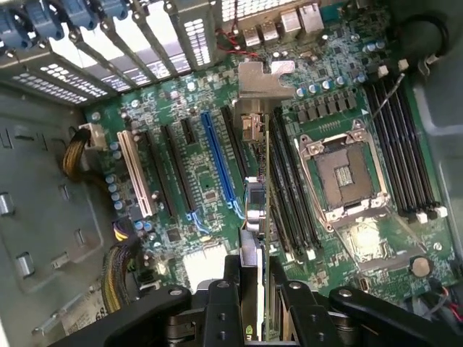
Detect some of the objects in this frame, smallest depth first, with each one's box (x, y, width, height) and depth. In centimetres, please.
- black yellow cable bundle: [101, 235, 39, 78]; 20.6 cm
- black cable: [113, 248, 16, 57]; 21.1 cm
- black yellow cable bundle: [62, 128, 45, 64]; 21.8 cm
- black cable: [399, 14, 51, 43]; 23.0 cm
- red wire: [216, 28, 22, 18]; 25.8 cm
- green motherboard: [85, 7, 371, 295]; 29.0 cm
- black cable: [420, 292, 26, 30]; 29.2 cm
- black cable: [404, 298, 11, 15]; 30.2 cm

